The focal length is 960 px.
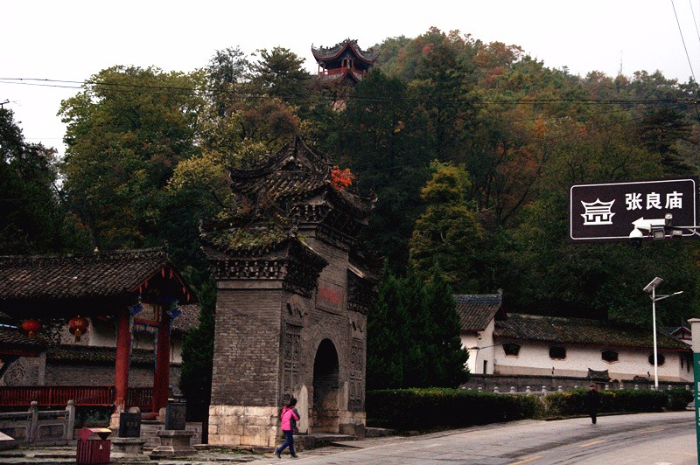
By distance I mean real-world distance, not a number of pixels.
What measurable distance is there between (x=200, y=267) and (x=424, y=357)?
3079 cm

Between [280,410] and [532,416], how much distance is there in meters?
17.2

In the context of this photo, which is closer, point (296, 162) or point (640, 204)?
point (640, 204)

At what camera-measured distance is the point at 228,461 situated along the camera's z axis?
24.8 meters

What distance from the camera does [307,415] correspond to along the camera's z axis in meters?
30.2

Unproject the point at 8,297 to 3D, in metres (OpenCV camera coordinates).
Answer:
(-10.57, 2.02, 29.67)

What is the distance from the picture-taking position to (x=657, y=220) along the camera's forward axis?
19.7 m

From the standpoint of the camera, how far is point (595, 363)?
64.4 meters

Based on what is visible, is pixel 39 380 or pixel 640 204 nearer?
pixel 640 204

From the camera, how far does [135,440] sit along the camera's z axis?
2612 centimetres

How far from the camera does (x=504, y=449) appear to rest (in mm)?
28531

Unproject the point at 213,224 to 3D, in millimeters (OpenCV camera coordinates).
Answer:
(-4333, -263, 30344)

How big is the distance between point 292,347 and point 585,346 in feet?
128

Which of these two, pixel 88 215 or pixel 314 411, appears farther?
pixel 88 215

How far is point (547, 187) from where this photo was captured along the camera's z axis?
2886 inches

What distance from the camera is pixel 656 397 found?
163 ft

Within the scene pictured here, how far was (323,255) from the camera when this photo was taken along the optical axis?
3158cm

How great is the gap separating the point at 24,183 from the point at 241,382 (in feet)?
99.0

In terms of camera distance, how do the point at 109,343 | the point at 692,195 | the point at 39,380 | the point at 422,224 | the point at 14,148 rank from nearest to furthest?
the point at 692,195, the point at 39,380, the point at 109,343, the point at 14,148, the point at 422,224

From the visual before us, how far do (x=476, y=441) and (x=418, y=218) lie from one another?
44863 mm

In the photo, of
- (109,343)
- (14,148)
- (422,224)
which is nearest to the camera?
(109,343)

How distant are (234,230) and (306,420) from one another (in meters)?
6.41

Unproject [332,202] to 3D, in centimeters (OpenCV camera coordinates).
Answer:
(-56, -99, 3152)
